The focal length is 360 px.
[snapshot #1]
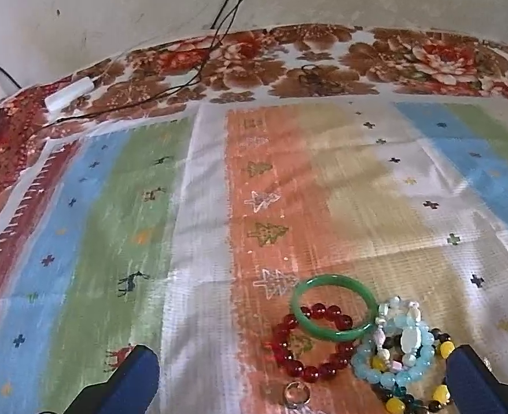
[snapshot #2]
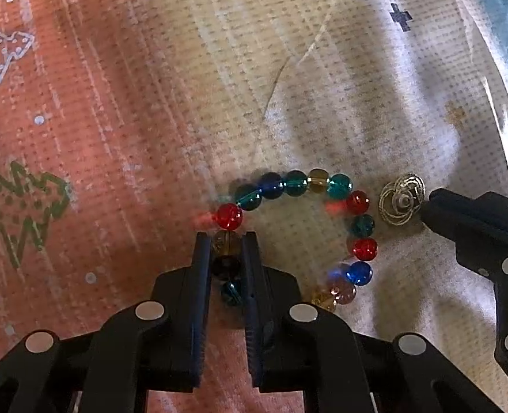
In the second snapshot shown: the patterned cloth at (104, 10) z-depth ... 12 cm.
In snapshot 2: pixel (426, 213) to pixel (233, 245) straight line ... 8 cm.
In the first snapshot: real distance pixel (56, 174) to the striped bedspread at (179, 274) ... 37 cm.
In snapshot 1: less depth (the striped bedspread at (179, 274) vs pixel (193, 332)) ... Pixel (193, 332).
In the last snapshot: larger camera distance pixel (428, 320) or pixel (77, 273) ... Pixel (428, 320).
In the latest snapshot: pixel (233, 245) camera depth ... 12 cm.
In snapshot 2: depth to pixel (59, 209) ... 11 cm.
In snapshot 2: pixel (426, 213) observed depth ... 13 cm.
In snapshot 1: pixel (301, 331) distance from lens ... 28 cm.
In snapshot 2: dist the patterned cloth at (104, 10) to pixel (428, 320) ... 19 cm.
